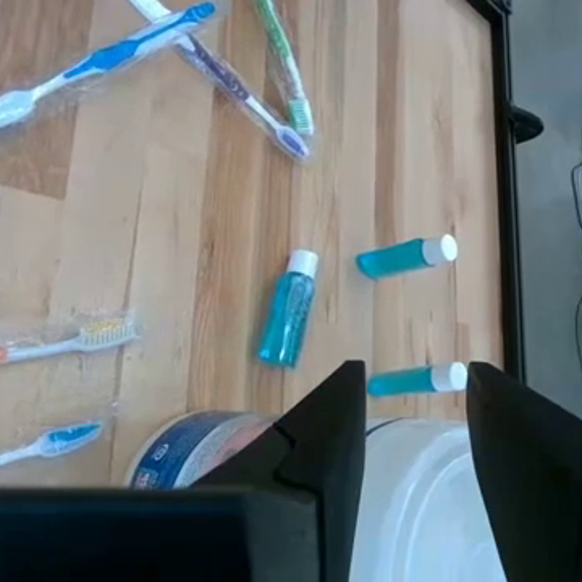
Measured along the approach axis, the fingertips are short of the small blue bottle at (296,285) by 11.0 inches.
Measured against the claw, the small blue bottle at (296,285) lies left.
Measured against the claw, the white cap at (440,248) lies right.
Aligning the fingers with the toothbrush at (67,438), as seen in the wrist camera, takes a vertical move of 4.7 inches down.
